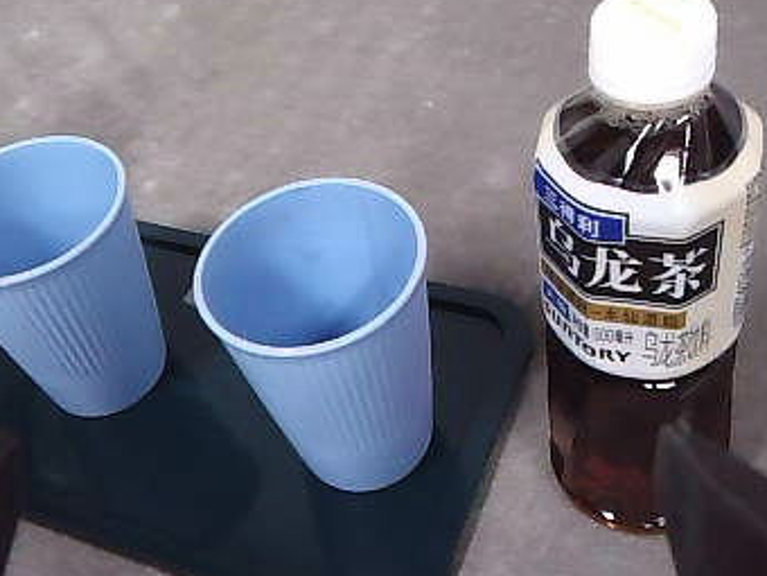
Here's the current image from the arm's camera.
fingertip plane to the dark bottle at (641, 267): 14.6 cm
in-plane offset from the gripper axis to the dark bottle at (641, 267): 8.1 cm right; 3.9 cm down
